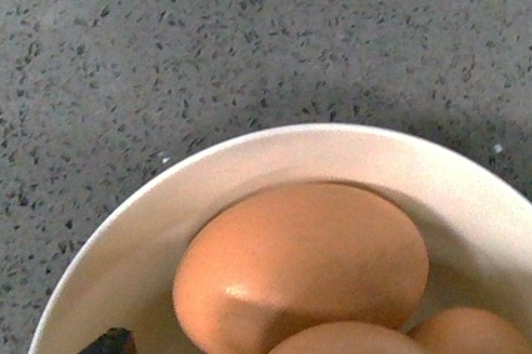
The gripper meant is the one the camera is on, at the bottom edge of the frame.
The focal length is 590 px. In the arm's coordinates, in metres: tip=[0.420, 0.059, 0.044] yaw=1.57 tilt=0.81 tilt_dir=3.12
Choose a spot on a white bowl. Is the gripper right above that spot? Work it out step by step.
White bowl: pixel (500, 256)
Where the gripper would land: (348, 348)
Gap right in the picture ≈ 0.036 m
Gap up in the picture ≈ 0.022 m
Picture right, in the arm's axes = (cos(yaw), sin(yaw)) = (cos(1.57), sin(1.57)) = (0.001, 1.000)
Picture up, in the arm's axes = (-sin(yaw), cos(yaw)) = (-1.000, 0.001)
Move = gap right · picture right + gap up · picture up = 0.036 · (0.001, 1.000) + 0.022 · (-1.000, 0.001) = (-0.022, 0.036) m
New position = tip + move = (0.420, 0.059) + (-0.022, 0.036) = (0.398, 0.095) m
Distance to move = √((-0.022)² + 0.036²) = 0.042 m
Lined up (within 0.02 m)? 0.042 ≥ 0.02, so no
